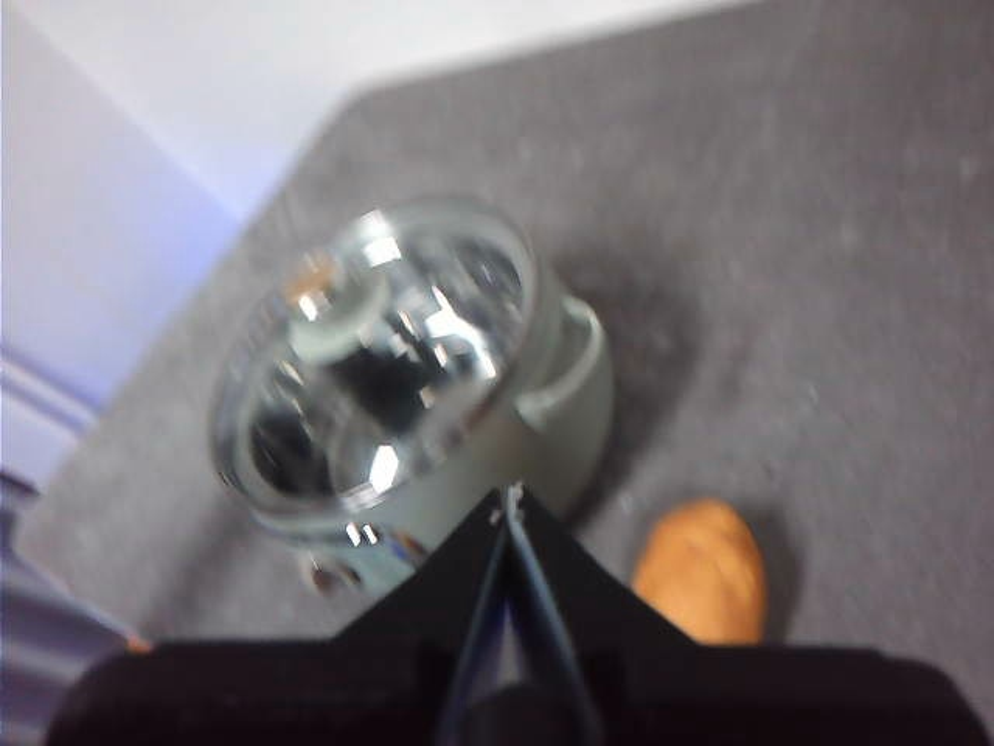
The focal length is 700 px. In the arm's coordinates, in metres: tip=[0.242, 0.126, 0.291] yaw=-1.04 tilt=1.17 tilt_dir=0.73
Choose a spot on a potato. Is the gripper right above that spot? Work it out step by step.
Potato: pixel (702, 574)
Going straight down, the gripper lands: below the picture
Offset right in the picture ≈ 0.002 m
Offset up in the picture ≈ 0.089 m
Picture right, in the arm's axes = (cos(yaw), sin(yaw)) = (cos(-1.04), sin(-1.04)) = (0.506, -0.862)
Picture up, in the arm's axes = (-sin(yaw), cos(yaw)) = (0.862, 0.506)
Move = offset right × picture right + offset up × picture up = 0.002 × (0.506, -0.862) + 0.089 × (0.862, 0.506) = (0.078, 0.043) m
Goal = tip + move = (0.242, 0.126) + (0.078, 0.043) = (0.320, 0.169) m
Distance to move = √(0.078² + 0.043²) = 0.089 m
Lined up (within 0.02 m)? 0.089 ≥ 0.02, so no
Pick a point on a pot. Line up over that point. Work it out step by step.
Pot: pixel (567, 390)
Going straight down, the gripper lands: below the picture
Offset right in the picture ≈ -0.036 m
Offset up in the picture ≈ 0.166 m
Picture right, in the arm's axes = (cos(yaw), sin(yaw)) = (cos(-1.04), sin(-1.04)) = (0.506, -0.862)
Picture up, in the arm's axes = (-sin(yaw), cos(yaw)) = (0.862, 0.506)
Move = offset right × picture right + offset up × picture up = -0.036 × (0.506, -0.862) + 0.166 × (0.862, 0.506) = (0.125, 0.115) m
Goal = tip + move = (0.242, 0.126) + (0.125, 0.115) = (0.367, 0.241) m
Distance to move = √(0.125² + 0.115²) = 0.170 m
Already lined up (within 0.02 m)? 0.170 ≥ 0.02, so no
